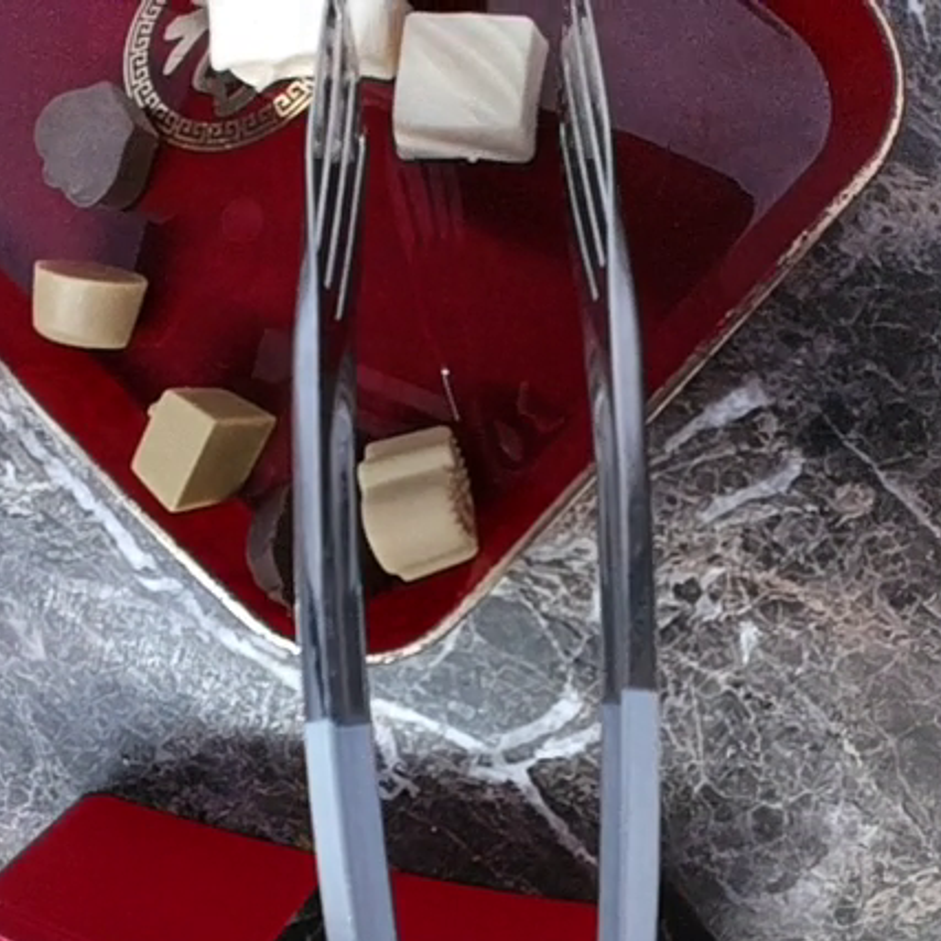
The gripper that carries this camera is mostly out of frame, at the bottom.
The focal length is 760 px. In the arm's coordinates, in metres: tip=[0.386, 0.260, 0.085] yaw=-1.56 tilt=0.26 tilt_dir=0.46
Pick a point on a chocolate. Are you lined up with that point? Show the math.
Chocolate: pixel (98, 142)
Spot straight below the gripper: (531, 704)
Error right in the image ≈ -0.086 m
Error up in the image ≈ 0.122 m
Image right, in the arm's axes = (cos(yaw), sin(yaw)) = (cos(-1.56), sin(-1.56)) = (0.011, -1.000)
Image up, in the arm's axes = (-sin(yaw), cos(yaw)) = (1.000, 0.011)
Move = error right × image right + error up × image up = -0.086 × (0.011, -1.000) + 0.122 × (1.000, 0.011) = (0.121, 0.087) m
Target = tip + move = (0.386, 0.260) + (0.121, 0.087) = (0.507, 0.347) m
Distance to move = √(0.121² + 0.087²) = 0.149 m
Lined up (within 0.02 m)? 0.149 ≥ 0.02, so no
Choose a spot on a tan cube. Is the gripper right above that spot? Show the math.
Tan cube: pixel (206, 435)
Spot straight below the gripper: (531, 704)
Error right in the image ≈ -0.056 m
Error up in the image ≈ 0.062 m
Image right, in the arm's axes = (cos(yaw), sin(yaw)) = (cos(-1.56), sin(-1.56)) = (0.011, -1.000)
Image up, in the arm's axes = (-sin(yaw), cos(yaw)) = (1.000, 0.011)
Move = error right × image right + error up × image up = -0.056 × (0.011, -1.000) + 0.062 × (1.000, 0.011) = (0.061, 0.057) m
Target = tip + move = (0.386, 0.260) + (0.061, 0.057) = (0.447, 0.317) m
Distance to move = √(0.061² + 0.057²) = 0.083 m
Lined up (within 0.02 m)? 0.083 ≥ 0.02, so no
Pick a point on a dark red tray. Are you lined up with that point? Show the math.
Dark red tray: pixel (754, 111)
Spot straight below the gripper: (531, 704)
Error right in the image ≈ 0.044 m
Error up in the image ≈ 0.124 m
Image right, in the arm's axes = (cos(yaw), sin(yaw)) = (cos(-1.56), sin(-1.56)) = (0.011, -1.000)
Image up, in the arm's axes = (-sin(yaw), cos(yaw)) = (1.000, 0.011)
Move = error right × image right + error up × image up = 0.044 × (0.011, -1.000) + 0.124 × (1.000, 0.011) = (0.124, -0.043) m
Target = tip + move = (0.386, 0.260) + (0.124, -0.043) = (0.510, 0.217) m
Distance to move = √(0.124² + (-0.043)²) = 0.131 m
Lined up (within 0.02 m)? 0.131 ≥ 0.02, so no
